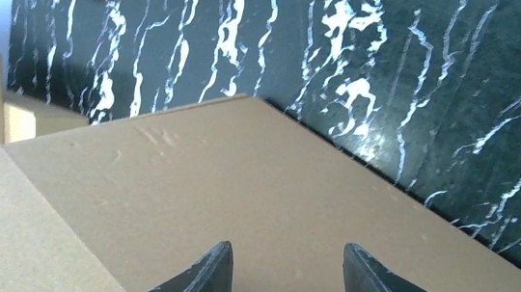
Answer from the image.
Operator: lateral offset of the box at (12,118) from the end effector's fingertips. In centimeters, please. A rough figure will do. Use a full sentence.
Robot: The side offset from the fingertips to the box at (12,118) works out to 32 centimeters left.
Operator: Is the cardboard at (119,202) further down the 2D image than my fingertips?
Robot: No.
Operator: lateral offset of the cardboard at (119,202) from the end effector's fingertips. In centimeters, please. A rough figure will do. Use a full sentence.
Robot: The side offset from the fingertips to the cardboard at (119,202) works out to 8 centimeters left.
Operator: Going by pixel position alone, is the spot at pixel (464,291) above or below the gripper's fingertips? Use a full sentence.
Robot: The spot at pixel (464,291) appears below the gripper's fingertips in the picture.
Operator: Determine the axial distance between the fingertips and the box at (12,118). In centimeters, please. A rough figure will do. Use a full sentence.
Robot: The forward distance from the fingertips along the approach axis to the box at (12,118) is 27 centimeters.
